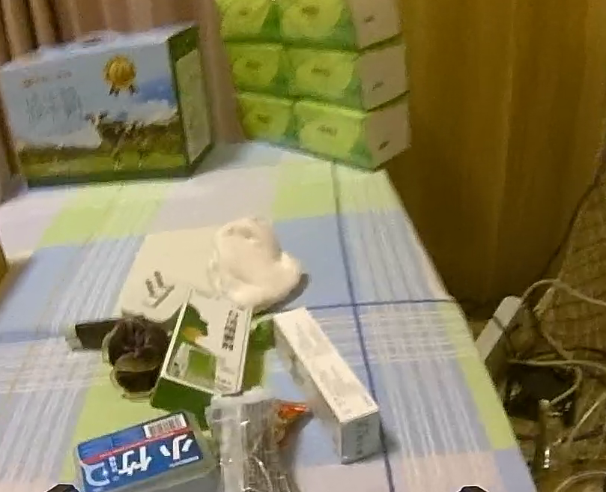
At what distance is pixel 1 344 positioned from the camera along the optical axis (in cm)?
47.8

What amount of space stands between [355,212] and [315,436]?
1.107ft

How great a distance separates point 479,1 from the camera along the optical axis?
0.802m

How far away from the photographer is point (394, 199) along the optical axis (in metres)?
0.675

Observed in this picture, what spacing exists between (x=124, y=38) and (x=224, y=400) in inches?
22.88

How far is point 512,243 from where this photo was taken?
1030mm

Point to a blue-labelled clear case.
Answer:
(144, 468)

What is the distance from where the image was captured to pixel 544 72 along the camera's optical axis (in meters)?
0.874

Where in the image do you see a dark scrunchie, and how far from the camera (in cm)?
(133, 347), 42.4 cm

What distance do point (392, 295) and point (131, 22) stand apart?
1.345 meters

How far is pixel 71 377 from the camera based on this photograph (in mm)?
432

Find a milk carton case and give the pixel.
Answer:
(112, 116)

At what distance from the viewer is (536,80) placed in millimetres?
879

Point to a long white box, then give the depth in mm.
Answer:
(328,381), 357 mm

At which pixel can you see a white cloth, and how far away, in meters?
[255, 269], 0.501 meters

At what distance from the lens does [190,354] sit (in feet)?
1.250

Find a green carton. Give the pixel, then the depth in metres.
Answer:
[205, 354], 0.388 metres

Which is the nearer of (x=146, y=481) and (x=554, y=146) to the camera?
(x=146, y=481)

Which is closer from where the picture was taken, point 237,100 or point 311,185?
point 311,185

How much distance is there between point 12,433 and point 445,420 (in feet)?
1.076

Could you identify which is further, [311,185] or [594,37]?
[594,37]

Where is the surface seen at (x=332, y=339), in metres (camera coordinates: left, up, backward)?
(-0.024, -0.077, -0.457)

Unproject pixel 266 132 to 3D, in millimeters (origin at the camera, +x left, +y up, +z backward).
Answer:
(55, 176, -857)
